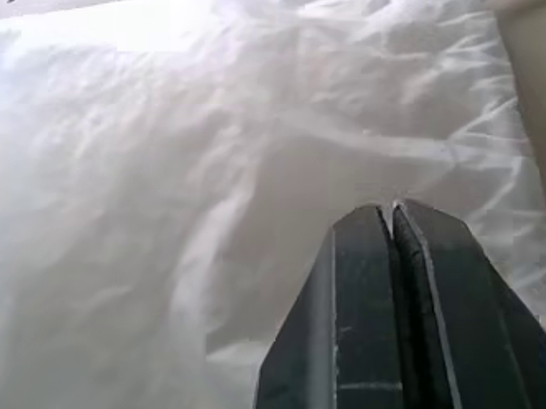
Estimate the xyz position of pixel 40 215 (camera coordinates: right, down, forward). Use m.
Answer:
(-0.052, 0.002, 0.151)

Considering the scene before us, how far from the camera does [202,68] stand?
6.60 inches

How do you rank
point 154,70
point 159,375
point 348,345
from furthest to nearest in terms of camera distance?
point 154,70, point 159,375, point 348,345

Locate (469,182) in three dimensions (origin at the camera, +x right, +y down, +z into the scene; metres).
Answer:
(0.041, -0.005, 0.134)

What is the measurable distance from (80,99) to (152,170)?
0.034m

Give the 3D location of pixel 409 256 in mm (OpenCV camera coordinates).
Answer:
(17, 6, 78)

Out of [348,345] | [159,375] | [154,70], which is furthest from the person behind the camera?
[154,70]

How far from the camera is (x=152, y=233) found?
0.473 feet

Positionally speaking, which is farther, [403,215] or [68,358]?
[68,358]

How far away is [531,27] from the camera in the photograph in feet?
0.666

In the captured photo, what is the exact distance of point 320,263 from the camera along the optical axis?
79mm

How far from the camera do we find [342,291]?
72 mm

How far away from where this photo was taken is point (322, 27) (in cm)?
17.3

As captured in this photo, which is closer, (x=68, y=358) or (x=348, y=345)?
(x=348, y=345)

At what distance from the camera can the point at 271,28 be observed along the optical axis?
176mm

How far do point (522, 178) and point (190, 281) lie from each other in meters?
0.071

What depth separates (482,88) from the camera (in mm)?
151

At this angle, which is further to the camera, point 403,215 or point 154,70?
point 154,70

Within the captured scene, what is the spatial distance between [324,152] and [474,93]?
0.039m

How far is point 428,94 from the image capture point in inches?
5.98

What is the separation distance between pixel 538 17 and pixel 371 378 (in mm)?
180

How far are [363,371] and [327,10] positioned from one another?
0.136m

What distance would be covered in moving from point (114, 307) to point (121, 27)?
3.48 inches
